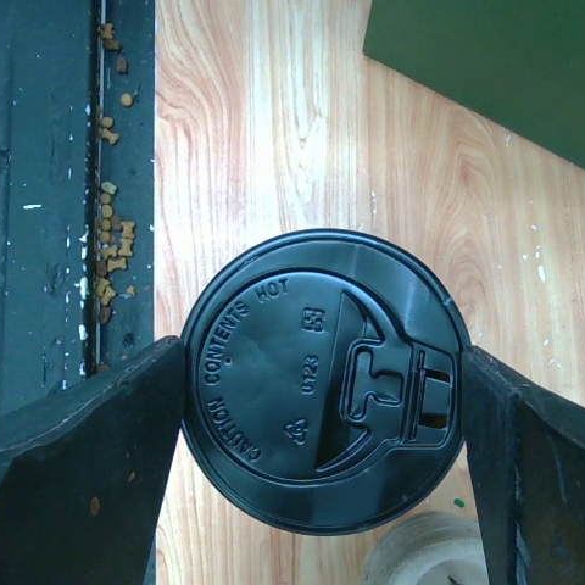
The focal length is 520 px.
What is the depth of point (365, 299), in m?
0.146
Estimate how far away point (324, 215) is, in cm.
28.6
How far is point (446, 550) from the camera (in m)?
0.198
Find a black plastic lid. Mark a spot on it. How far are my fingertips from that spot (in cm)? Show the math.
Where the fingertips would meet: pixel (321, 353), depth: about 14.9 cm
Black plastic lid: pixel (327, 338), depth: about 14.4 cm
Ahead = object depth - fingertip depth = 14.4 - 14.9 = -0.5 cm
Right of the fingertips: about 0.2 cm
Down from the fingertips: about -0.5 cm
Straight-line distance = sqrt(ahead^2 + right^2 + down^2) = sqrt((-0.5)^2 + 0.2^2 + (-0.5)^2) = 0.7 cm
